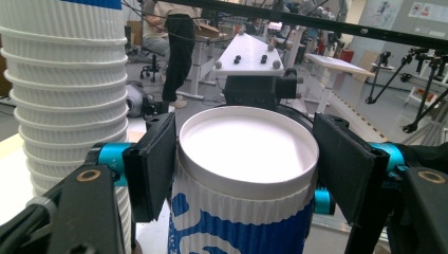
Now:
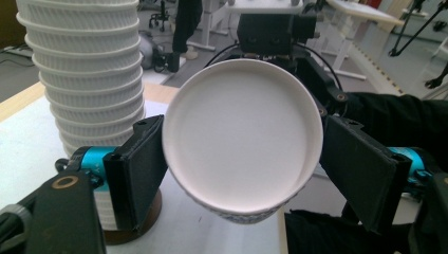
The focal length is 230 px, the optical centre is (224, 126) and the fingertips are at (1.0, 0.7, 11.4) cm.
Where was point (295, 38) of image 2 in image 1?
[278, 98]
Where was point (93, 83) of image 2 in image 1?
[75, 135]
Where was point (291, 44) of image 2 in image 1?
[275, 104]
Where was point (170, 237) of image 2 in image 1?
out of view
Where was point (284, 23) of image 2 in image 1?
[268, 84]
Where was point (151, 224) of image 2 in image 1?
out of view
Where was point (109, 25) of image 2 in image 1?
[96, 81]
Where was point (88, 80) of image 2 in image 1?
[70, 133]
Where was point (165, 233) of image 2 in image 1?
out of view
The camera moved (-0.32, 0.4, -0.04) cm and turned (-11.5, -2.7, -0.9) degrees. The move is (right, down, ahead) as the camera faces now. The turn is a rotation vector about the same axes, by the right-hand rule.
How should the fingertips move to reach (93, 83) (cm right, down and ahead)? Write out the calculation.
Same point in image 1: (75, 135)
Lens distortion: small
Corrected for the turn = (75, 135) rotated by (11.5, 2.7, 0.9) degrees = (88, 87)
Shift in x = 88 - 93 = -5 px, too small to triangulate
Estimated depth ≈ 17.1 cm
Right of the camera = (x - centre x) × depth / focal length = (93 - 224) × 17.1 / 230 = -9.7 cm
Down from the camera = (y - centre y) × depth / focal length = (83 - 126) × 17.1 / 230 = -3.2 cm
Offset = (right, down, depth) - fingertips = (-9.7, -3.2, 17.1) - (1.0, 0.7, 11.4) = (-10.7, -3.9, 5.7) cm
Between the fingers? no
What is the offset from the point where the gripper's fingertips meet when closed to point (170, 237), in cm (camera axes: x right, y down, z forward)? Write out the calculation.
Same point in image 1: out of view, so can't triangulate
Estimated depth ≈ 29.7 cm
Right of the camera = (x - centre x) × depth / focal length = (170 - 224) × 29.7 / 230 = -7.0 cm
Down from the camera = (y - centre y) × depth / focal length = (237 - 126) × 29.7 / 230 = 14.3 cm
Offset = (right, down, depth) - fingertips = (-7.0, 14.3, 29.7) - (1.0, 0.7, 11.4) = (-8.0, 13.6, 18.3) cm
Between the fingers? no
